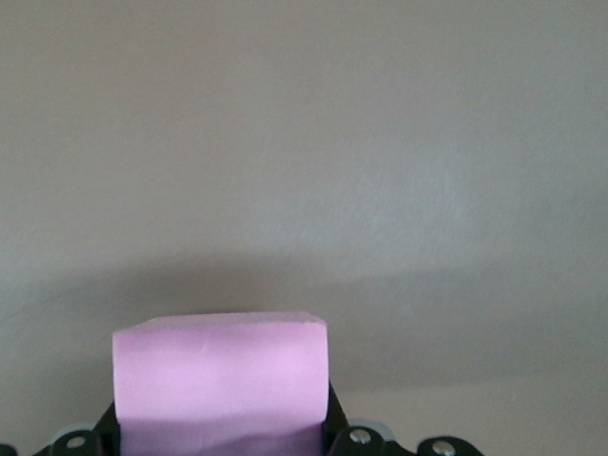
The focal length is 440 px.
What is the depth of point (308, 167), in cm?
26.5
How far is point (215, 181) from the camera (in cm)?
26.9
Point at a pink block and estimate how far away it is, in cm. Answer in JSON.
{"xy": [222, 393], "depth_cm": 11.9}
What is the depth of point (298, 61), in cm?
26.8
